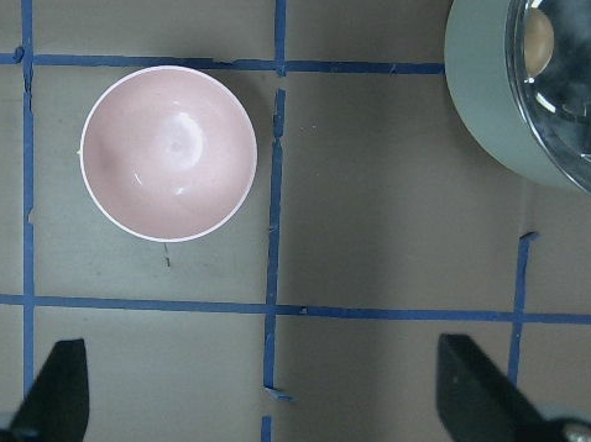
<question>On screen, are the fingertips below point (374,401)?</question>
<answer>Nope.</answer>
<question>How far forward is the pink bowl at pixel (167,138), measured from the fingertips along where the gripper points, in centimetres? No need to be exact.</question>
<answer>Close to 38 cm.</answer>
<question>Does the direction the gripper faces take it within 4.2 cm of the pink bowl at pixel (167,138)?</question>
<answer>nope</answer>
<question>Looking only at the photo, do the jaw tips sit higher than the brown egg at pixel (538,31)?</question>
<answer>Nope.</answer>
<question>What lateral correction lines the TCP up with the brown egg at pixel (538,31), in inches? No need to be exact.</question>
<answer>10 in to the right, roughly.</answer>
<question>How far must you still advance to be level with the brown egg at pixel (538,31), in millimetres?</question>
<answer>It's 329 mm.</answer>
